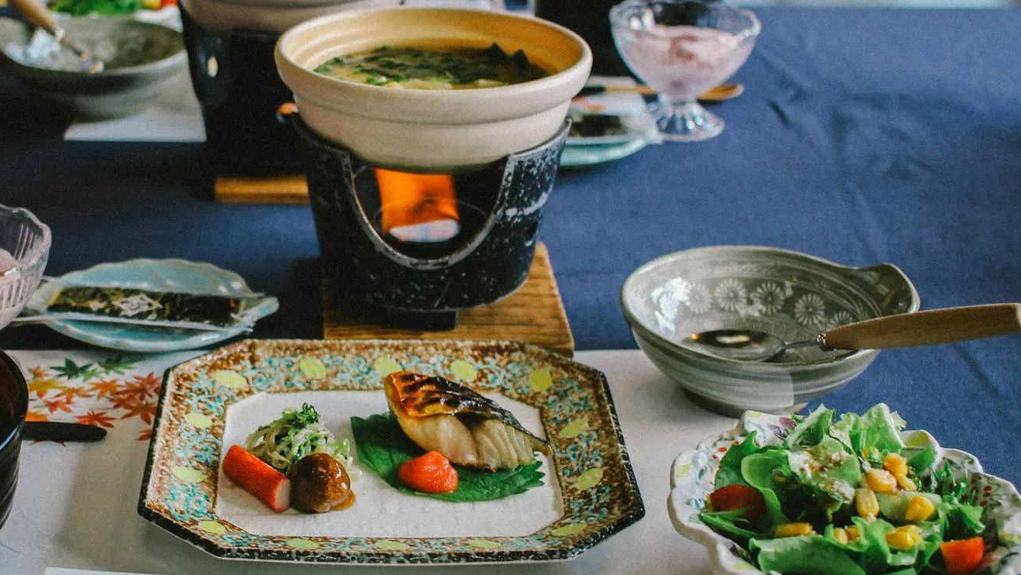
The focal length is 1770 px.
### The octagonal ceramic plate at (380, 510) — how long is it?
It measures roughly 8.1 inches.

### So how far away from us is the octagonal ceramic plate at (380, 510) in this picture?
Somewhere near 29.0 inches.

